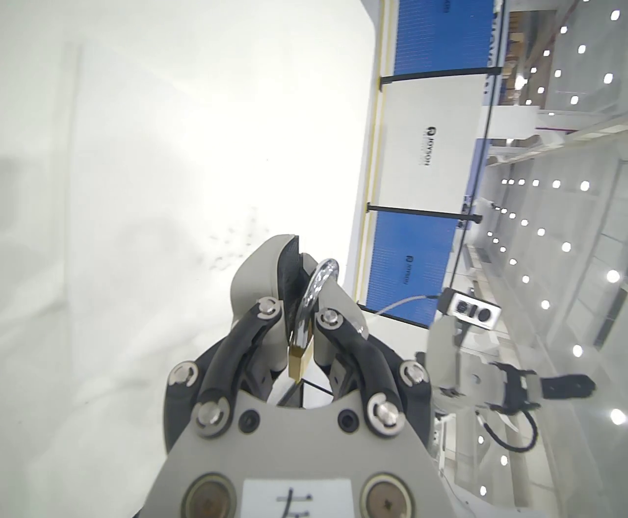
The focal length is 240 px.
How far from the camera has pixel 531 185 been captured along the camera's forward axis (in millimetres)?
5603

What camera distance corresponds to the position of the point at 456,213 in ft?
8.748

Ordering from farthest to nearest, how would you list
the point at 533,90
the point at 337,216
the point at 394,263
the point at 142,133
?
1. the point at 533,90
2. the point at 394,263
3. the point at 337,216
4. the point at 142,133

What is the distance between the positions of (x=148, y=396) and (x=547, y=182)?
7920 millimetres

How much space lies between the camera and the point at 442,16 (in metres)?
2.109

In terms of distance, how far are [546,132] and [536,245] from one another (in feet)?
8.389

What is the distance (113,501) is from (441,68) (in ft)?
11.209

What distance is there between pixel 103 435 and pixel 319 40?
0.460m

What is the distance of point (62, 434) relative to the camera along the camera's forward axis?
14.0cm

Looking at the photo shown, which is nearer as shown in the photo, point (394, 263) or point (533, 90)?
point (394, 263)

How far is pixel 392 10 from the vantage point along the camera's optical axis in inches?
90.76

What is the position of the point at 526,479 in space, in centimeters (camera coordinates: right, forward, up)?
(457.6, 419.1, -456.2)

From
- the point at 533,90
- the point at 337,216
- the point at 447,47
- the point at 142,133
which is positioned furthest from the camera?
the point at 533,90

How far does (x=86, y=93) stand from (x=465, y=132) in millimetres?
3138

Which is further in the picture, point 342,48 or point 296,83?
point 342,48

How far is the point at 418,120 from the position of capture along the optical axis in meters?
2.566

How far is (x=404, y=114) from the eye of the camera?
2626mm

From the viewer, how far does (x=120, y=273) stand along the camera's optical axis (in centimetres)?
15.4

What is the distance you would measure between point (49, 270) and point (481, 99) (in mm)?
3239

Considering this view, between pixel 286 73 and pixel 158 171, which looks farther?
pixel 286 73

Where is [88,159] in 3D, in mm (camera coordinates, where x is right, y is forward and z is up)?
(-121, 123, 56)

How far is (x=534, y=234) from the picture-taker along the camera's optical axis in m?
5.472

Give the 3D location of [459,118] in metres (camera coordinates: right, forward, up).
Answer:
(1.616, 2.352, 1.467)
